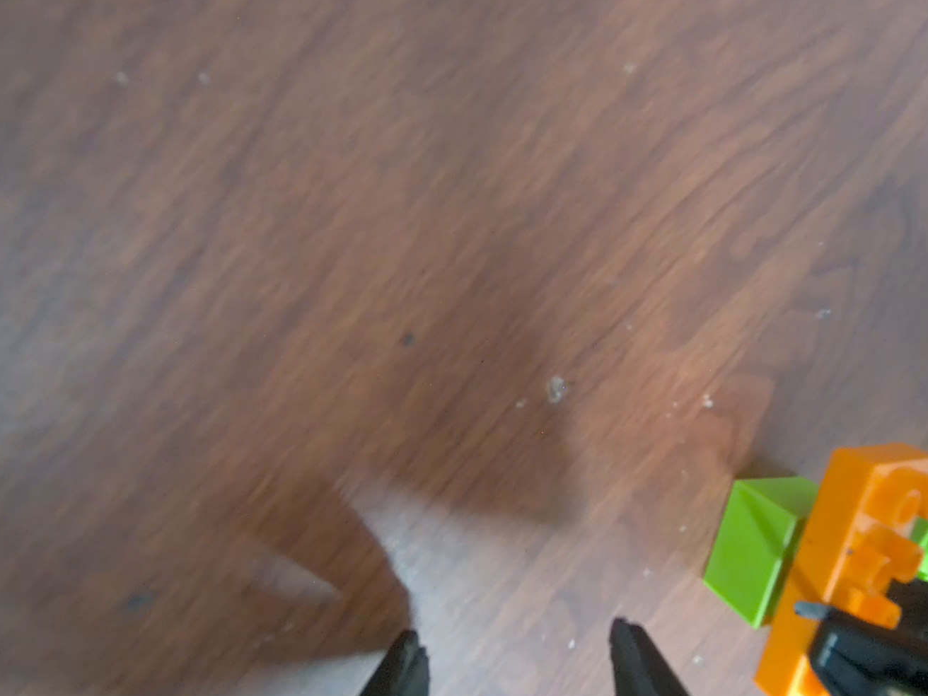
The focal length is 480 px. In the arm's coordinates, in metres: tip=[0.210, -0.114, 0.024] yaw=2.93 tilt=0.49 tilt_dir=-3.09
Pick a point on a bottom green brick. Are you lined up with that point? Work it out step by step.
Bottom green brick: pixel (769, 508)
Going straight down, the gripper lands at: (494, 590)
Error right in the picture ≈ 0.073 m
Error up in the picture ≈ 0.006 m
Picture right, in the arm's axes = (cos(yaw), sin(yaw)) = (cos(2.93), sin(2.93)) = (-0.978, 0.210)
Picture up, in the arm's axes = (-sin(yaw), cos(yaw)) = (-0.210, -0.978)
Move = error right · picture right + error up · picture up = 0.073 · (-0.978, 0.210) + 0.006 · (-0.210, -0.978) = (-0.073, 0.009) m
New position = tip + move = (0.210, -0.114) + (-0.073, 0.009) = (0.137, -0.105) m
Distance to move = √((-0.073)² + 0.009²) = 0.074 m
Lined up (within 0.02 m)? 0.074 ≥ 0.02, so no
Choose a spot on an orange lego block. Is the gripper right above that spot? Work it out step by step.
Orange lego block: pixel (882, 488)
Going straight down, the gripper lands at: (494, 590)
Error right in the picture ≈ 0.084 m
Error up in the picture ≈ 0.019 m
Picture right, in the arm's axes = (cos(yaw), sin(yaw)) = (cos(2.93), sin(2.93)) = (-0.978, 0.210)
Picture up, in the arm's axes = (-sin(yaw), cos(yaw)) = (-0.210, -0.978)
Move = error right · picture right + error up · picture up = 0.084 · (-0.978, 0.210) + 0.019 · (-0.210, -0.978) = (-0.086, -0.001) m
New position = tip + move = (0.210, -0.114) + (-0.086, -0.001) = (0.124, -0.115) m
Distance to move = √((-0.086)² + (-0.001)²) = 0.086 m
Lined up (within 0.02 m)? 0.086 ≥ 0.02, so no
